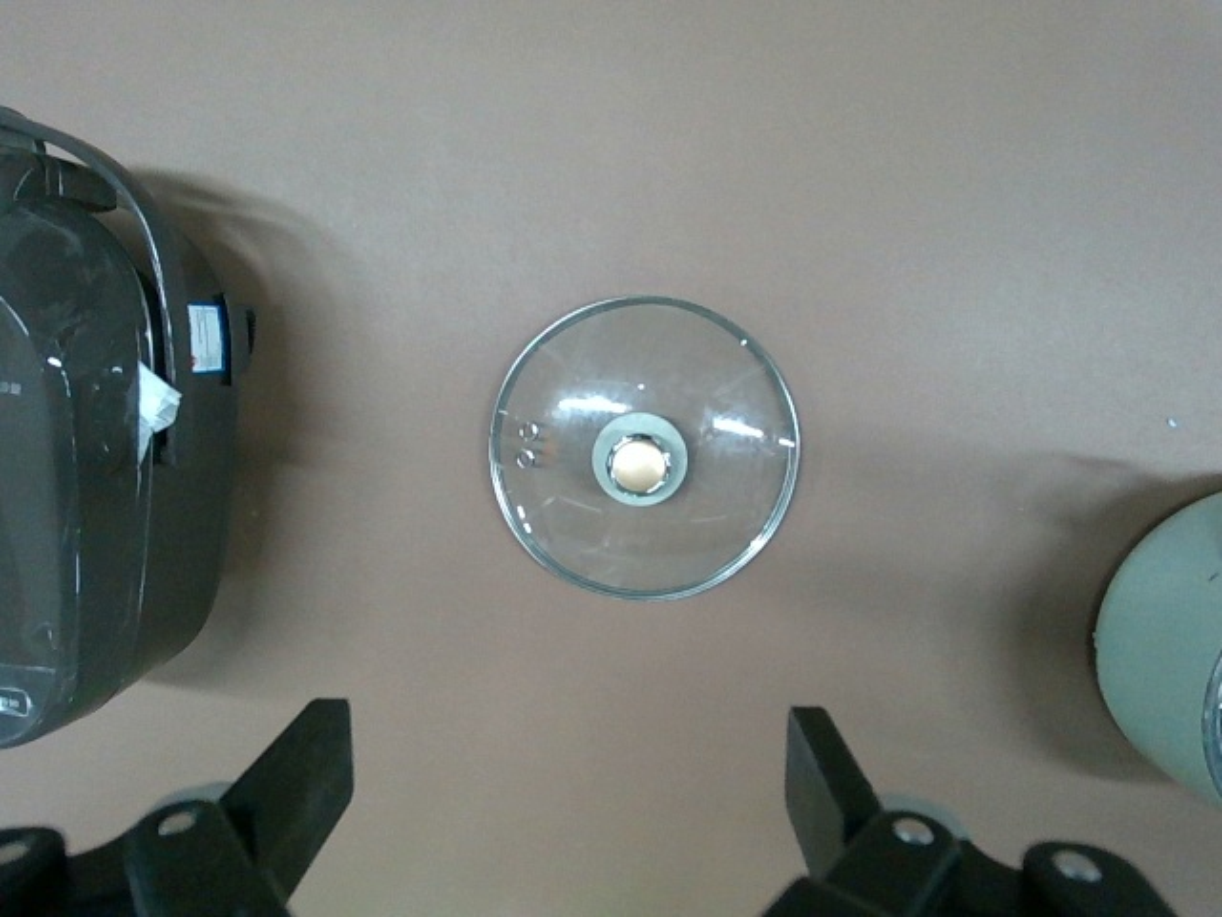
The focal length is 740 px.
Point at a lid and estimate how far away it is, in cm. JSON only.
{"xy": [648, 449], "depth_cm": 52.9}
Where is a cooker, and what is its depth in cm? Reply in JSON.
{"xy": [105, 480], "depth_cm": 42.3}
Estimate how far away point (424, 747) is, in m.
0.64
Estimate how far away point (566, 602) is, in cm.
60.8
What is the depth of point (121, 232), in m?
0.46
